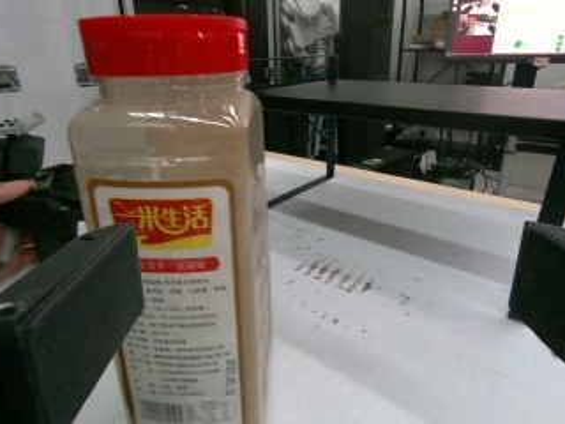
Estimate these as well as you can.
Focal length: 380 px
Between pixel (55, 96) and the jar at pixel (175, 219), which is nearer the lens? Format: JSON
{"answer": "jar at pixel (175, 219)"}
Which is the more distant of pixel (323, 405) and pixel (535, 110)? Format: JSON
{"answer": "pixel (535, 110)"}
Check whether the distance from the camera to pixel (241, 82) exceeds 0.063 m. Format: JSON
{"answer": true}
Is pixel (412, 267) set back farther from the camera than pixel (408, 364)? Format: JSON
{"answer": true}
How far does the camera sit from pixel (241, 377)? [metres] Format: JSON
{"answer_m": 0.174}
